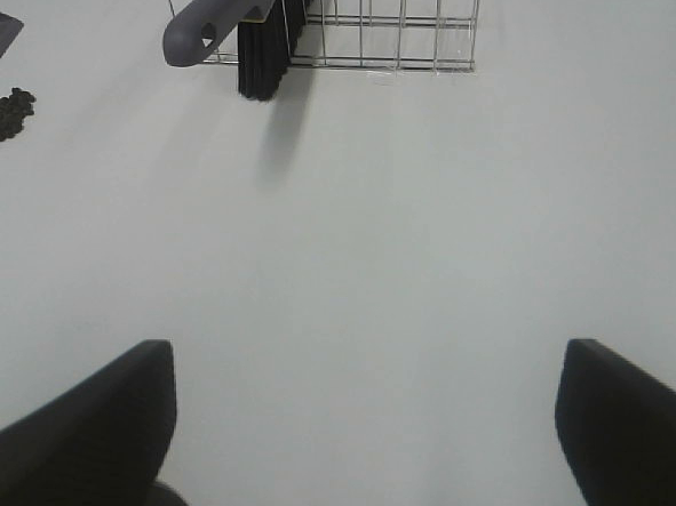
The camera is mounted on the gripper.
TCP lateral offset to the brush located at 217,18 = 9.6 cm left
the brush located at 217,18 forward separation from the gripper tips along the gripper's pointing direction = 32.7 cm
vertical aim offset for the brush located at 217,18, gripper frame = 6.8 cm up
